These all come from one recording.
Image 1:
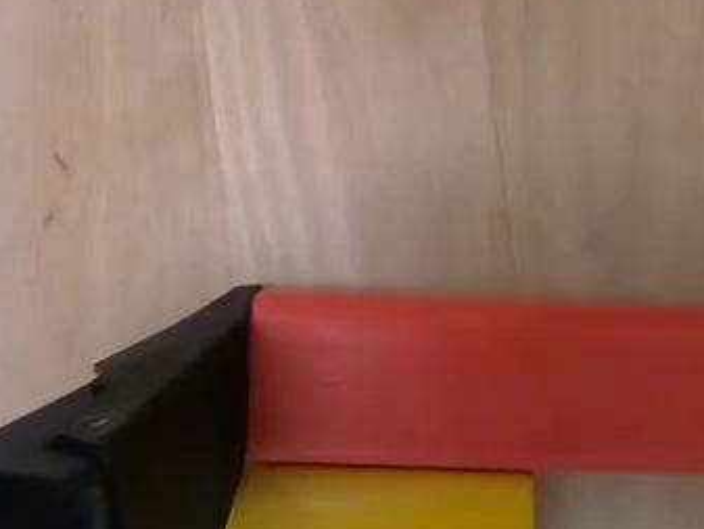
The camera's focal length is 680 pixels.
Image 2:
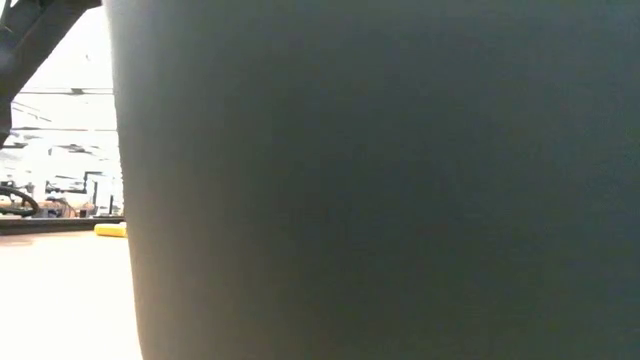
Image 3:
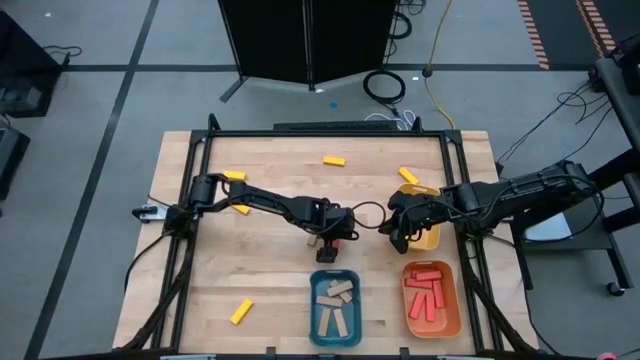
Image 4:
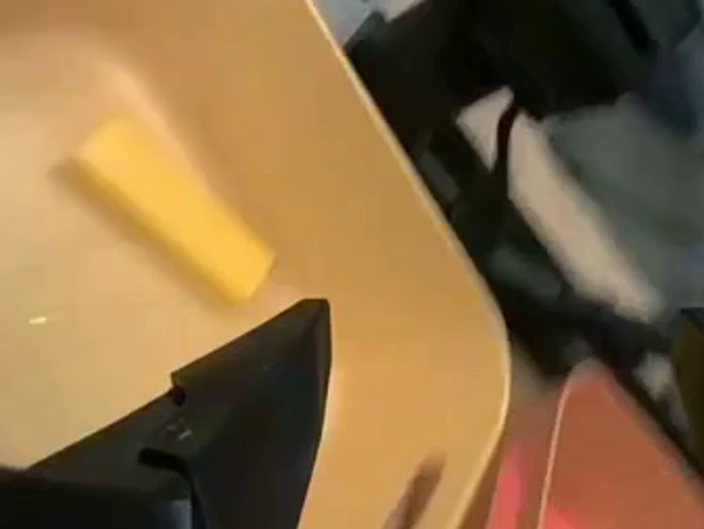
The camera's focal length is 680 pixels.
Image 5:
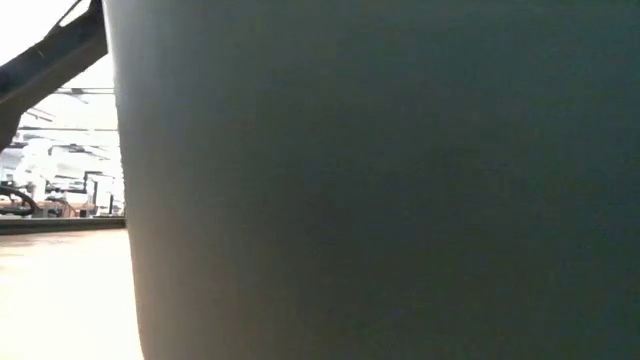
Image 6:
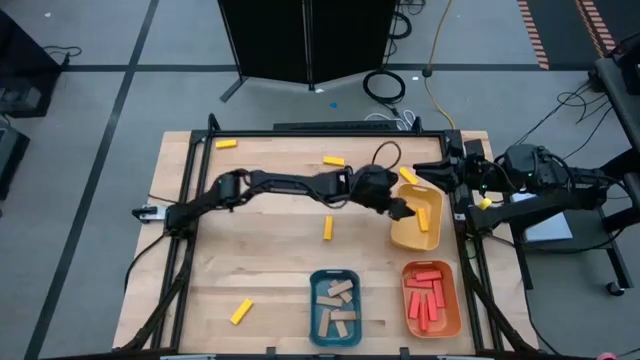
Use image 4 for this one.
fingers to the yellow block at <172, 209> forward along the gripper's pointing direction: 4.9 inches
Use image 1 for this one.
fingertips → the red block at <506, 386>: 0.6 inches
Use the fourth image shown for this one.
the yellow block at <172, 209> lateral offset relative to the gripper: Left: 4.2 inches
